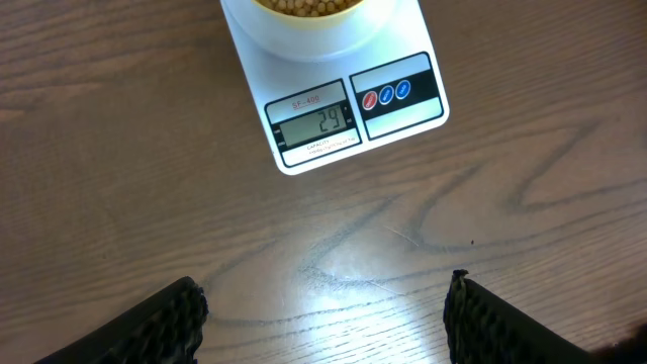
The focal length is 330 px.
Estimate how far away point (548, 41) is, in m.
0.286
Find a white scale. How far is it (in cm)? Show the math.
Position in the image: (349, 96)
Edge pixels: (251, 90), (426, 31)
Span in pixels = √((426 − 251)² + (90 − 31)²) = 185 px
Real span ≈ 14.9 cm
Distance from the camera = focal length × real span ÷ span in pixels = 330 × 14.9 ÷ 185 = 26.6 cm
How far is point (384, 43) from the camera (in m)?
0.263
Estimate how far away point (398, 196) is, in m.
0.290
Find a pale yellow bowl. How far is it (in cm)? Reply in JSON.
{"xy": [325, 21], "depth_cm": 20.7}
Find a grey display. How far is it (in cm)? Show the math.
Position in the image: (321, 122)
Edge pixels: (284, 136), (343, 116)
Span in pixels = √((343 − 284)² + (136 − 116)²) = 62 px
Real span ≈ 5.1 cm
Distance from the camera = focal length × real span ÷ span in pixels = 330 × 5.1 ÷ 62 = 27.1 cm
